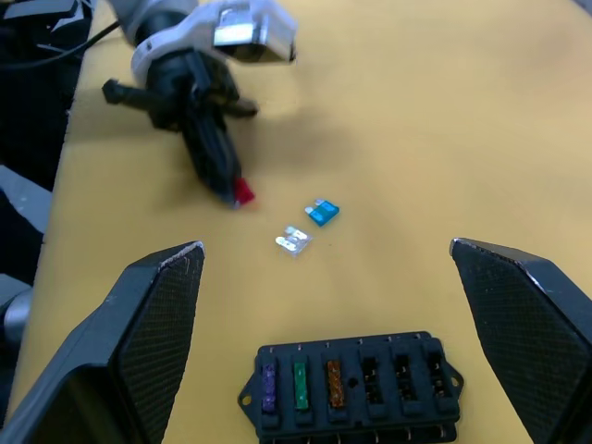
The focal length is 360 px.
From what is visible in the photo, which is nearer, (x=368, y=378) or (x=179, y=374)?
(x=179, y=374)

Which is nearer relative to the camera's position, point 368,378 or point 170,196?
point 368,378

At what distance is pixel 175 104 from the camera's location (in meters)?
0.25

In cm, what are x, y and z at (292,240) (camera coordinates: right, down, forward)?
(-0.3, 1.2, 23.6)

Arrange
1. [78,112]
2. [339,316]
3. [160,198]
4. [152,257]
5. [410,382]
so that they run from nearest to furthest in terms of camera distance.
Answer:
[152,257]
[410,382]
[339,316]
[160,198]
[78,112]

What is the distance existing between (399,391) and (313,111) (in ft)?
0.75

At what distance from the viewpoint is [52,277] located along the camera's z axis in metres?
0.24

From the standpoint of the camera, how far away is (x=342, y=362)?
0.546 ft

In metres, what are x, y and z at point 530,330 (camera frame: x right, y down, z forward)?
(0.047, 0.022, 0.071)

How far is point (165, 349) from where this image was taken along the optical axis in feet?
0.24

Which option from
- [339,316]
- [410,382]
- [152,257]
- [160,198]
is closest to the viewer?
[152,257]

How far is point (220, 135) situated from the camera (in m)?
0.25

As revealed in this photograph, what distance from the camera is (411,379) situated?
161 mm

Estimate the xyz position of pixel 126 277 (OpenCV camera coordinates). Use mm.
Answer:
(-34, 11, 72)

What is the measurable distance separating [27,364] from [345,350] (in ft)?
0.60

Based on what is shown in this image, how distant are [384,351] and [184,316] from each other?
112 millimetres

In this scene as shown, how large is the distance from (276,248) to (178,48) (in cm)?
15.2

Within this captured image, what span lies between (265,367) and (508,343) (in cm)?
11.2

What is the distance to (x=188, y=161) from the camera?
28.2 cm

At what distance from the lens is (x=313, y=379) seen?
0.537ft

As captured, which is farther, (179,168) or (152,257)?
(179,168)

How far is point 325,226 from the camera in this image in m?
0.24

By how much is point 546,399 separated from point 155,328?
7.6 centimetres
